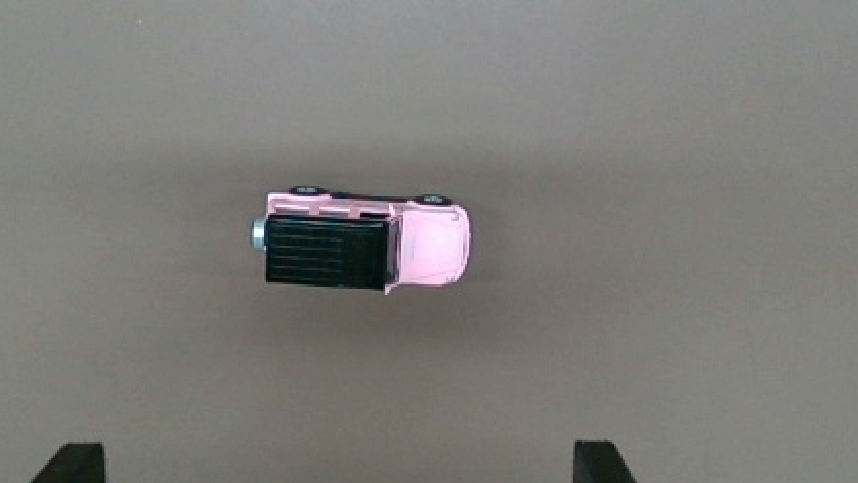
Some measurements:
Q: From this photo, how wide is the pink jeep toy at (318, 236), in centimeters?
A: 5.4 cm
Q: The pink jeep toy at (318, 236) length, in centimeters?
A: 12.8 cm
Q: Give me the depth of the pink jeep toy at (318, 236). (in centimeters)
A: 45.4 cm
